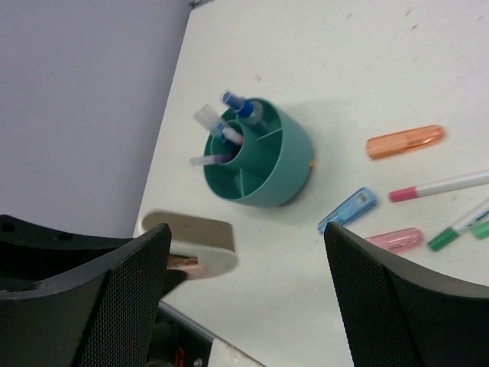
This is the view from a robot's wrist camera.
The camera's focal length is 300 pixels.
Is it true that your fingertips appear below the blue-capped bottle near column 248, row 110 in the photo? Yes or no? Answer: yes
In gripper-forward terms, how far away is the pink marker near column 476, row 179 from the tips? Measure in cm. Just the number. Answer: 12.3
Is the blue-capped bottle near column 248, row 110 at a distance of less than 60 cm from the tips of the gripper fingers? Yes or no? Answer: yes
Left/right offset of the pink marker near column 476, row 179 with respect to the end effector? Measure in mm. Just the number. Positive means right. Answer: 236
